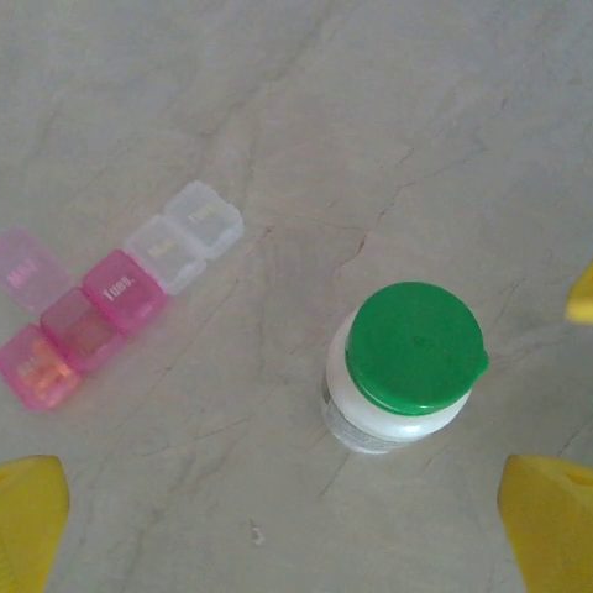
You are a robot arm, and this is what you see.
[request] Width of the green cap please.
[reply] Approximately 42 millimeters
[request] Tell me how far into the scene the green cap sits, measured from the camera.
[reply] Approximately 142 millimeters
